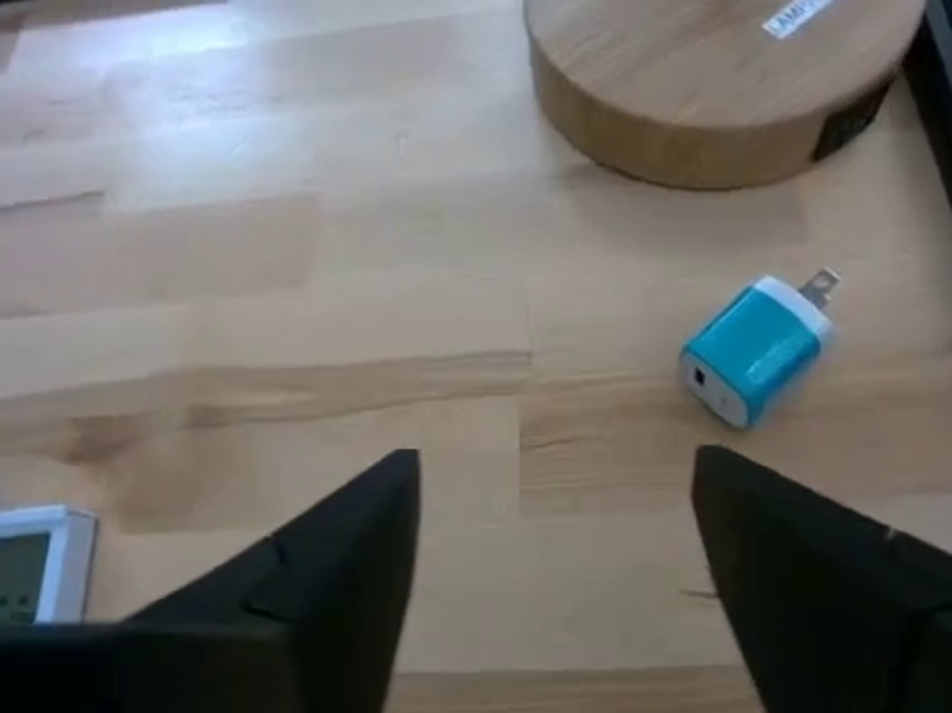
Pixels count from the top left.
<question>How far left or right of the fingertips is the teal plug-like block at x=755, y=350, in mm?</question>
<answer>Roughly 59 millimeters to the right.</answer>
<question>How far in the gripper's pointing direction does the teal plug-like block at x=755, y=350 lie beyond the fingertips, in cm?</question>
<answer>8.6 centimeters more.</answer>
